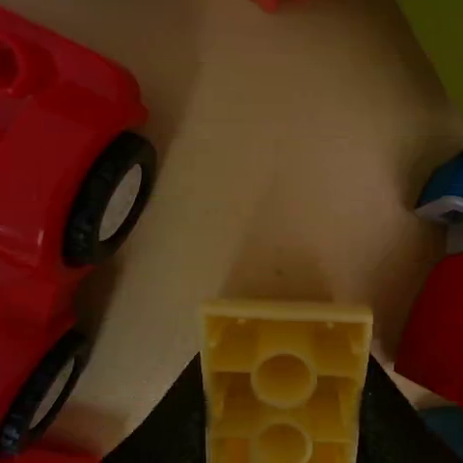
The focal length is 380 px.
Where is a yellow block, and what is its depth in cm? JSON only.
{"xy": [284, 379], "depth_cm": 7.1}
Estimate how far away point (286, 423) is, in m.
0.074
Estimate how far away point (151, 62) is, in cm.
8.1
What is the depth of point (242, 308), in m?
0.069
